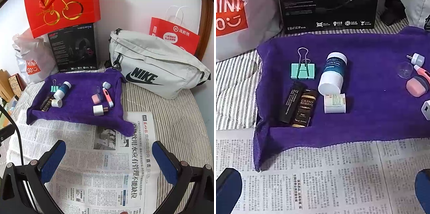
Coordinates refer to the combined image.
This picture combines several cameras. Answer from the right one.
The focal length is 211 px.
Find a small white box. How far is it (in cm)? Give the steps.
Location: (335, 104)
Endpoints: (323, 104), (345, 103)
Apparent size = √((345 − 323)² + (104 − 103)²) = 22 px
Real size ≈ 3.2 cm
Distance from the camera = focal length × real size / apparent size = 211 × 3.2 / 22 = 30.7 cm
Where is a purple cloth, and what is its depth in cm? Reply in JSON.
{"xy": [373, 112], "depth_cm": 32.7}
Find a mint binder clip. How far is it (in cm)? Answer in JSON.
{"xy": [303, 69], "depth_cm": 36.4}
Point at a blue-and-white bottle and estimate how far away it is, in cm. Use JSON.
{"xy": [332, 74], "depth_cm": 32.7}
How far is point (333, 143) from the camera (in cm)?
29.5
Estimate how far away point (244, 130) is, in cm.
31.5
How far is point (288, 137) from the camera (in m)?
0.280
